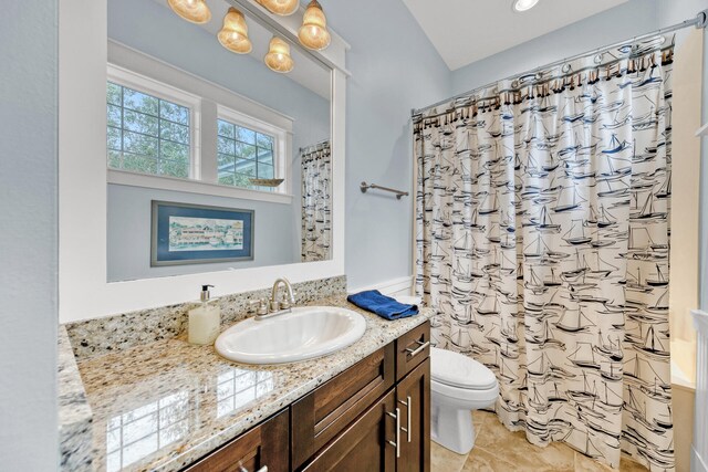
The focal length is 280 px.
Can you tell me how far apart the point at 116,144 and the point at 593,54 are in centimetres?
214

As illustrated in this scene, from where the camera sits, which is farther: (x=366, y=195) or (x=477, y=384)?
(x=366, y=195)

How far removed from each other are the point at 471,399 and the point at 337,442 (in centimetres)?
93

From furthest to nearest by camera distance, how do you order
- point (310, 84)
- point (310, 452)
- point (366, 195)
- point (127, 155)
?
point (366, 195), point (310, 84), point (127, 155), point (310, 452)

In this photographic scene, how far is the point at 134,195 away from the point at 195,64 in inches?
19.4

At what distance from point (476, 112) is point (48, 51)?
2.03 m

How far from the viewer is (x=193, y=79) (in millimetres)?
963

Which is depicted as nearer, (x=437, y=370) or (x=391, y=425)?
(x=391, y=425)

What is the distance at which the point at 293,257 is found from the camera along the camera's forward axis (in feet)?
4.19

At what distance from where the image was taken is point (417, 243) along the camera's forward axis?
6.95 feet

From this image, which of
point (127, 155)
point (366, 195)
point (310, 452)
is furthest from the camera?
point (366, 195)

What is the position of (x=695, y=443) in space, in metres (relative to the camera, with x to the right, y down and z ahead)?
(1.57, 0.96, 1.30)

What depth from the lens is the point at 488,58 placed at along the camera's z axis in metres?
2.49

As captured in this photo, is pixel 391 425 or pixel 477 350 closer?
pixel 391 425

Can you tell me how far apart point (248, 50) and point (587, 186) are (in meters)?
1.78

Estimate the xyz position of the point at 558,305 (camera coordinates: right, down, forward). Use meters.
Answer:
(1.15, 0.39, 1.59)

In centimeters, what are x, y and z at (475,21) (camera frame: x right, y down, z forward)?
(90, -160, 210)

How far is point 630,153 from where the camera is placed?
4.63ft

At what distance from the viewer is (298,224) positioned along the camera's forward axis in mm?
1305

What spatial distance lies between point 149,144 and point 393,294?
60.8 inches

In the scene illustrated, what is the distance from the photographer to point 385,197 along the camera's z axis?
1865mm

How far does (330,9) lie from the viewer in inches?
56.1

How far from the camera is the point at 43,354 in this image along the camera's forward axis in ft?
0.86
